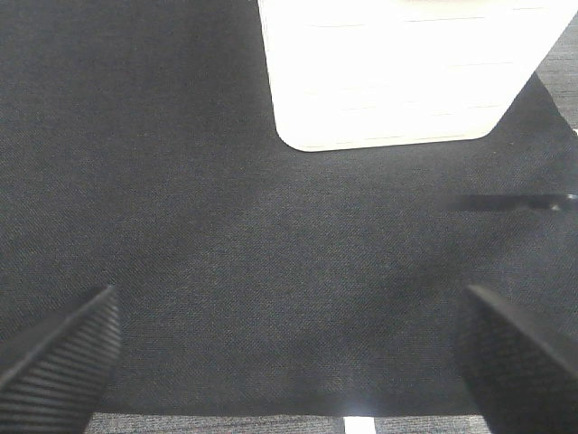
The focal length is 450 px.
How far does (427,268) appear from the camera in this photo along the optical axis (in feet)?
1.174

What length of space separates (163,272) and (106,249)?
0.176ft

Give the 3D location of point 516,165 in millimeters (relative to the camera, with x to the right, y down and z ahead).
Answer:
(206, -33, 414)

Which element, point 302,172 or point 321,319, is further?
point 302,172

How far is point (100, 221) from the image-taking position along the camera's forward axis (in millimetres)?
384

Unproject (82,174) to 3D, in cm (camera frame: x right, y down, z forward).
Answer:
(-18.7, -2.4, 41.1)

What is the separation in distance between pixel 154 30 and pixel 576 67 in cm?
47.1

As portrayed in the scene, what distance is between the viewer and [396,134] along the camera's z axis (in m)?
0.411

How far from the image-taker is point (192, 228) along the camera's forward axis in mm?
380

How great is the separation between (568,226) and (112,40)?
49.8 cm

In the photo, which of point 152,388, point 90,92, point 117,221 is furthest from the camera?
point 90,92

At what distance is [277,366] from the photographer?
1.041 feet

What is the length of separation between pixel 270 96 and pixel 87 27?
24.4 cm

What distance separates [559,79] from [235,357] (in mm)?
433

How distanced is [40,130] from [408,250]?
36.2cm

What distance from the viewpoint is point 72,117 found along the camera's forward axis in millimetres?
451

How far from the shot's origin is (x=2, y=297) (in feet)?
1.138

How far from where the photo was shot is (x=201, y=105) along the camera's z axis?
460mm

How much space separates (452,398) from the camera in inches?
12.01

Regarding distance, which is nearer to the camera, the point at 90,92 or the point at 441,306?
the point at 441,306

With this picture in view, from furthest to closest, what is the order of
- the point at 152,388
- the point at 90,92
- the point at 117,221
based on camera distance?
the point at 90,92 > the point at 117,221 > the point at 152,388

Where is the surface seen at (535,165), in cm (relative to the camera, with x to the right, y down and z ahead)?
(22.3, -3.3, 41.4)

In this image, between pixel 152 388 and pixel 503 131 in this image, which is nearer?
pixel 152 388
